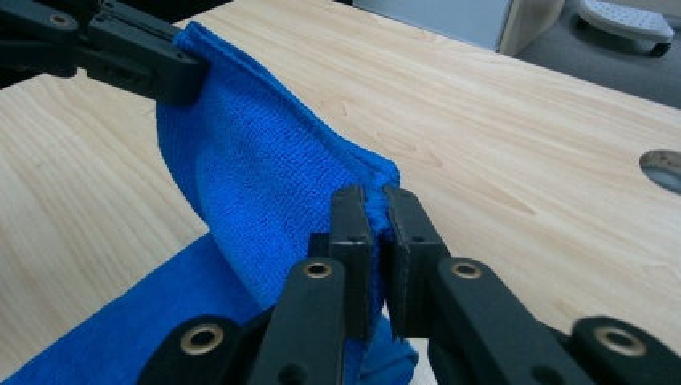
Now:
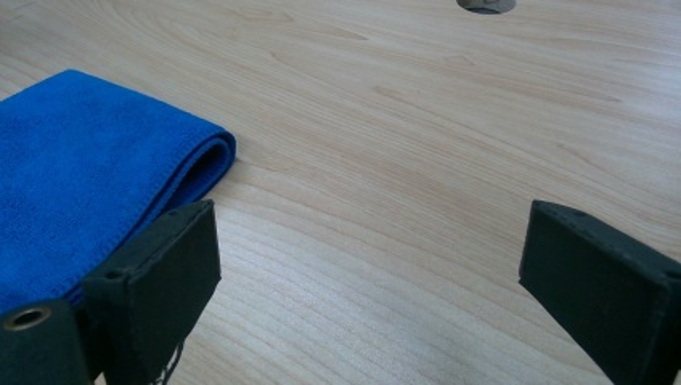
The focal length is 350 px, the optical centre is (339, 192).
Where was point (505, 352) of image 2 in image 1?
out of view
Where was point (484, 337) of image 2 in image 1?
out of view
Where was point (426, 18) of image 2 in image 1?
[604, 190]
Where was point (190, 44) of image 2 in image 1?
hidden
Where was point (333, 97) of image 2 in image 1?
hidden
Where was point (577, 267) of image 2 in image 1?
on the gripper
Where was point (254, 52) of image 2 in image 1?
hidden
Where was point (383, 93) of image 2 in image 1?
[569, 315]
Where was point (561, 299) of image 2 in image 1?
on the gripper
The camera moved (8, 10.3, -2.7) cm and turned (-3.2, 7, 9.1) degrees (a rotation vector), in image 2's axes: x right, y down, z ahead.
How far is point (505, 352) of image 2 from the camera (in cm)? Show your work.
In image 1: out of view, so can't triangulate
Depth ≈ 13.4 cm
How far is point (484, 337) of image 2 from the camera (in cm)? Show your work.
In image 1: out of view, so can't triangulate
Depth ≈ 13.7 cm
